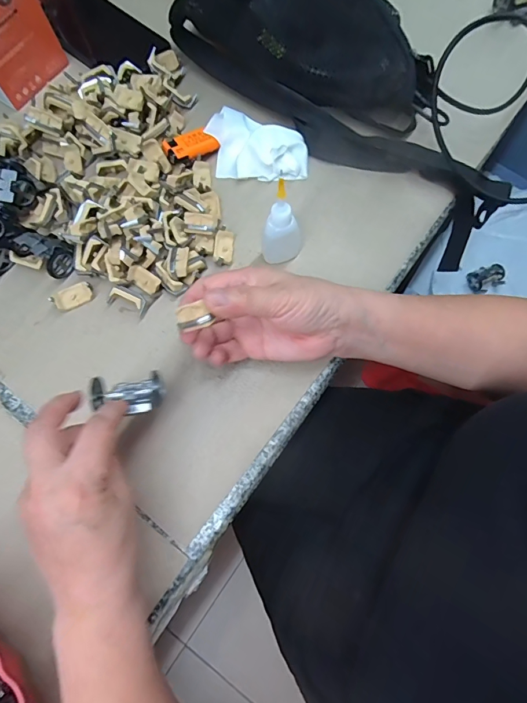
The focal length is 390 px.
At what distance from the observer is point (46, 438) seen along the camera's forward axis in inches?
9.08

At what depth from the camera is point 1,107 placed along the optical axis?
432mm

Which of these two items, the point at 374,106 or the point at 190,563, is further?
the point at 374,106

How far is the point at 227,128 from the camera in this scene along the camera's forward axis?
15.89 inches

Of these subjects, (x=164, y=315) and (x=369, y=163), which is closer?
(x=164, y=315)

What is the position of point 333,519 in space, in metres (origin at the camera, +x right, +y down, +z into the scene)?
(0.075, 0.178, 0.419)

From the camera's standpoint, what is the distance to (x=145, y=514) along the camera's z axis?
1.012ft

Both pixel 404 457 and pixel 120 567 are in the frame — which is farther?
pixel 404 457

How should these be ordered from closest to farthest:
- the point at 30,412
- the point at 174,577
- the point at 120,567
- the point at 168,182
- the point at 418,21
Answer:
the point at 120,567 → the point at 174,577 → the point at 30,412 → the point at 168,182 → the point at 418,21

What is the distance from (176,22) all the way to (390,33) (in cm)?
21.7

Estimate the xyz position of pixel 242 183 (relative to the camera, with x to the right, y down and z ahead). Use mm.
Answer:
(-21, -171, 400)

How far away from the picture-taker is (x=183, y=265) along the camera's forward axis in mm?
347

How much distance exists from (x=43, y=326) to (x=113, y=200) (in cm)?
13.3

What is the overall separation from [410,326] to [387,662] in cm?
21.5

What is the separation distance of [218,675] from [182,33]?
119.0 centimetres

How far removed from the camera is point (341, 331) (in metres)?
0.295

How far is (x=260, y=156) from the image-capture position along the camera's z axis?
1.265ft

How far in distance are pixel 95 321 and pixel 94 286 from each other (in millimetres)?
34

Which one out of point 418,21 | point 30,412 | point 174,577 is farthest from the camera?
point 418,21

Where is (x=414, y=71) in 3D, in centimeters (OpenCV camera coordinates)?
(14.3, -26.5, 37.4)

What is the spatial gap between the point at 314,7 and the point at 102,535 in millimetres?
454

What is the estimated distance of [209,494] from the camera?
0.313 meters

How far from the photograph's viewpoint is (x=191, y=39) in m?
0.420
